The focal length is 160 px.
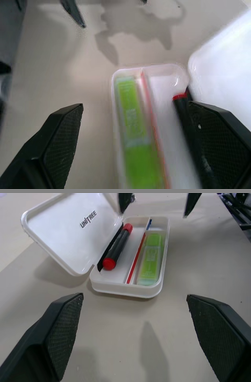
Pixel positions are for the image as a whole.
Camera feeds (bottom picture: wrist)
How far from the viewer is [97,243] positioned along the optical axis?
23.5 centimetres

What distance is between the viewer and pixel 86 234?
0.723 ft

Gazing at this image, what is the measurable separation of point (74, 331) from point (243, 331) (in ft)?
0.261

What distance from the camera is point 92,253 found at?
0.220 m

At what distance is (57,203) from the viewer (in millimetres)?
195

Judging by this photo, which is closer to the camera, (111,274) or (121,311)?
(121,311)

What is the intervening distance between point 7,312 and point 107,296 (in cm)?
13.0

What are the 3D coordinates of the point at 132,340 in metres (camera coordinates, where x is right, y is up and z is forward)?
(0.006, -0.050, 0.150)

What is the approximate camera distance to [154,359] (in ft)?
0.442

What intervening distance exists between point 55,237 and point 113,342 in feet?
0.442

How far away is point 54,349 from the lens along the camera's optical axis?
0.062 meters

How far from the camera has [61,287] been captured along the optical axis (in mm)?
215

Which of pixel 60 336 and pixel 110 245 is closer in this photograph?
pixel 60 336

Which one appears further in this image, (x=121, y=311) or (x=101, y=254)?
(x=101, y=254)

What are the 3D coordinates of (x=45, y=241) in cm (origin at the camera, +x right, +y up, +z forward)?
(-8.5, 5.0, 16.4)

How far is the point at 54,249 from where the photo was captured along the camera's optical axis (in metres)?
0.172

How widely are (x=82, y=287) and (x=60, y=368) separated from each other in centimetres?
15.2

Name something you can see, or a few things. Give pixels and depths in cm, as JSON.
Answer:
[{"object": "red marker", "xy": [116, 247], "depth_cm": 23.5}, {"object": "pencil case", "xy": [92, 227], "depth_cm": 23.6}, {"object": "lime-green marker", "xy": [151, 258], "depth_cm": 21.1}]
